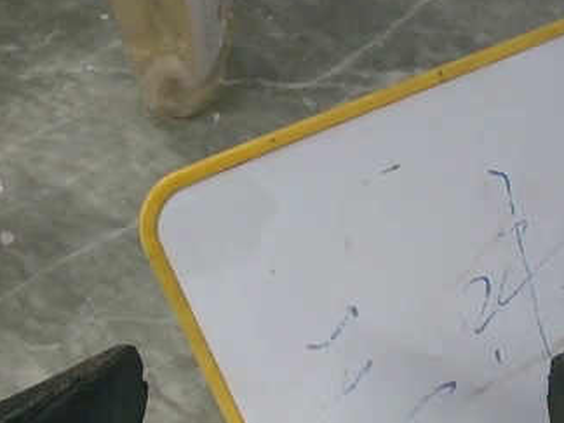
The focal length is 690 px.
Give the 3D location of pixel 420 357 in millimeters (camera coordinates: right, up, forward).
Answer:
(58, -61, 279)

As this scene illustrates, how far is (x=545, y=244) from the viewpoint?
0.286m

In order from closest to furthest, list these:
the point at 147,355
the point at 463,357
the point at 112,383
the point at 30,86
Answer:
the point at 112,383
the point at 463,357
the point at 147,355
the point at 30,86

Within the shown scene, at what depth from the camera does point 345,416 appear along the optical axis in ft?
0.899

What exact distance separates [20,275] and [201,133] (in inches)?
4.90

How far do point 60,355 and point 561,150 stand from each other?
264mm

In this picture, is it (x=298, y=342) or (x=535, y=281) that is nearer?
(x=298, y=342)

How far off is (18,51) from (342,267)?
264mm

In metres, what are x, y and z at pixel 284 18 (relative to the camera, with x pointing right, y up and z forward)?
(0.003, 0.118, 0.438)

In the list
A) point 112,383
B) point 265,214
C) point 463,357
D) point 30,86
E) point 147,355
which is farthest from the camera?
point 30,86

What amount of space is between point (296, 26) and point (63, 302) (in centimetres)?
21.3

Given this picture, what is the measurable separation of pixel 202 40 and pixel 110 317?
0.150 metres

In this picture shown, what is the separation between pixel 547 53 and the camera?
0.885 ft

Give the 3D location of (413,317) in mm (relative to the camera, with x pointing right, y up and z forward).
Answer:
(54, -43, 275)

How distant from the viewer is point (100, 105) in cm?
41.4

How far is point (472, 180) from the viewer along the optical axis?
10.68 inches

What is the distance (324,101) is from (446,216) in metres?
0.166

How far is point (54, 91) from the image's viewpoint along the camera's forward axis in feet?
1.368

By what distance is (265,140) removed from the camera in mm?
249

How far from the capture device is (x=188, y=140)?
40.7 centimetres

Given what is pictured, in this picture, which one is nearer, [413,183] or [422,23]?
[413,183]

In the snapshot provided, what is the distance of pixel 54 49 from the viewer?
42.7 centimetres

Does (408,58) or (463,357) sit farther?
(408,58)
